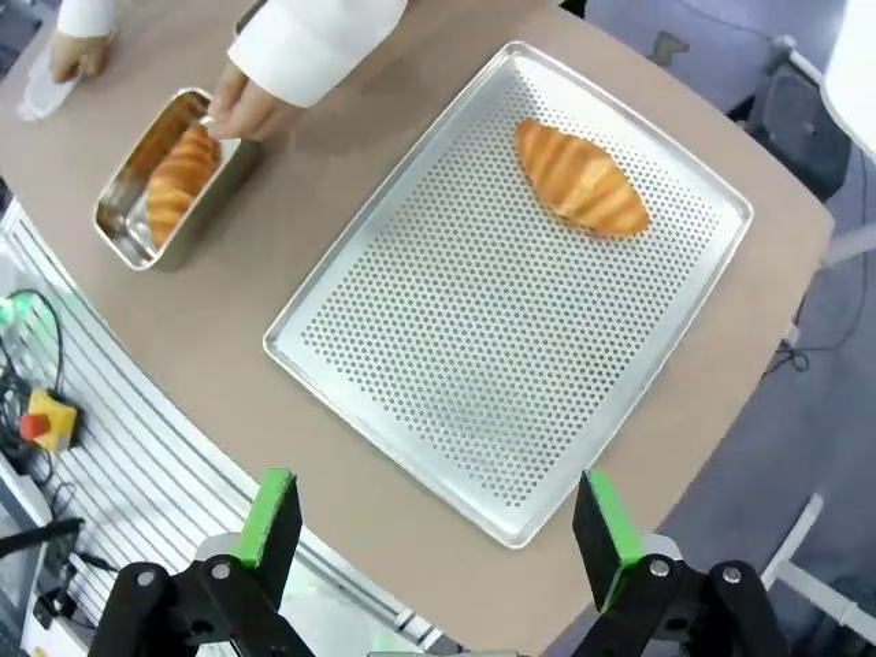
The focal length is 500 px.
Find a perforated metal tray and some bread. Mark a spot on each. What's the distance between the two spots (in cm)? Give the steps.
Perforated metal tray: pixel (487, 341), depth ≈ 44.0 cm
Bread: pixel (576, 178), depth ≈ 39.7 cm
Offset across the image ≈ 15.7 cm
Depth offset = 44.0 - 39.7 = 4.3 cm
Straight-line distance = sqrt(offset across the image^2 + depth offset^2) = sqrt(15.7^2 + 4.3^2) = 16.3 cm
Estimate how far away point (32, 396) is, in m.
0.56
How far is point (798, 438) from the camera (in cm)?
121.1
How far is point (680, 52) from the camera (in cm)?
134.1
